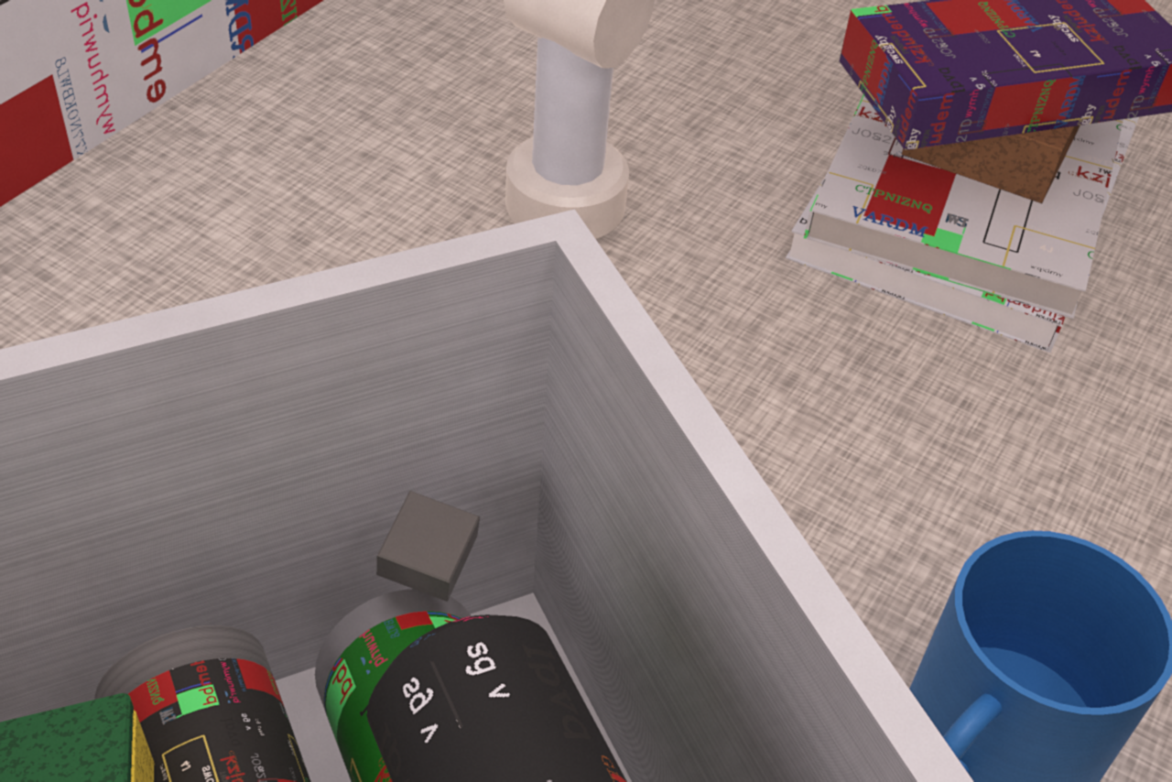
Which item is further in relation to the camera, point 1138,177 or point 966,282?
point 1138,177

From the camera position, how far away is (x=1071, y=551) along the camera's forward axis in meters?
0.60

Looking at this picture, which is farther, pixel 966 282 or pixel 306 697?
pixel 966 282

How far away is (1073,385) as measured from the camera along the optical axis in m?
0.79

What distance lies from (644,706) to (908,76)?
1.315 ft

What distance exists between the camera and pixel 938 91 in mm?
766

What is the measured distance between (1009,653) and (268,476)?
353 millimetres

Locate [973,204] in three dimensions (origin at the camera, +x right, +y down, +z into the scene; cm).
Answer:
(22.8, -10.9, 82.4)

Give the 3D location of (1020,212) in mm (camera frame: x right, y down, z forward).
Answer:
(254, -104, 821)

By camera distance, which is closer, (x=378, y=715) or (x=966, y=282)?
(x=378, y=715)

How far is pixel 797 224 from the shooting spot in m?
0.83

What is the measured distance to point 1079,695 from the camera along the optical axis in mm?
641

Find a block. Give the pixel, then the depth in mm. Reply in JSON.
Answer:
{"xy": [428, 546], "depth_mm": 531}

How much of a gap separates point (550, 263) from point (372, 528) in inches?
5.60

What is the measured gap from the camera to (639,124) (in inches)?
36.65

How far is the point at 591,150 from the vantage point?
812 mm

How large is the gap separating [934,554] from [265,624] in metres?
0.33

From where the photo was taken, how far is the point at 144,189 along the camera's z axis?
33.55 inches
